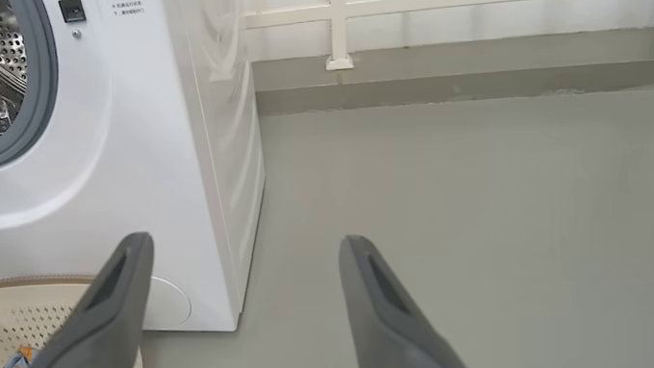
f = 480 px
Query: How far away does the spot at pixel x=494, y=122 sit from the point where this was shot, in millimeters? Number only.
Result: 1100
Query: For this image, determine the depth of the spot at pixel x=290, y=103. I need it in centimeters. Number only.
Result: 120.6
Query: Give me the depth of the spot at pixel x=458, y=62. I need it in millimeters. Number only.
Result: 1230
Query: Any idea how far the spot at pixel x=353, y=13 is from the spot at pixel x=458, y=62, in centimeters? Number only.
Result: 27.8
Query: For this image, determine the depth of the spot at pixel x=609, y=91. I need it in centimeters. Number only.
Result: 117.5
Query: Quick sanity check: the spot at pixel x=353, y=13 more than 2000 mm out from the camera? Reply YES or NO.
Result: NO
